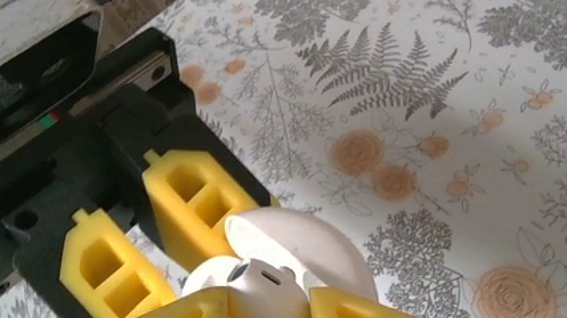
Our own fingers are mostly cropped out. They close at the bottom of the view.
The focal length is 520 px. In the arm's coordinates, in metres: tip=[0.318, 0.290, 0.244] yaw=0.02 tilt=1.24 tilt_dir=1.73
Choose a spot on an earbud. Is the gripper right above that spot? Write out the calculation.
Earbud: at (266, 308)
Where the gripper would land: (270, 313)
Offset right in the image ~ 0.002 m
Offset up in the image ~ -0.003 m
Image right, in the arm's axes = (cos(yaw), sin(yaw)) = (cos(0.02), sin(0.02)) = (1.000, 0.020)
Image up, in the arm's axes = (-sin(yaw), cos(yaw)) = (-0.020, 1.000)
Move = offset right * image right + offset up * image up = 0.002 * (1.000, 0.020) + (-0.003) * (-0.020, 1.000) = (0.002, -0.003) m
Target = tip + move = (0.318, 0.290) + (0.002, -0.003) = (0.320, 0.287) m
Length of the move = sqrt(0.002**2 + (-0.003)**2) = 0.004 m
Lined up (within 0.02 m)? 0.004 < 0.02, so yes
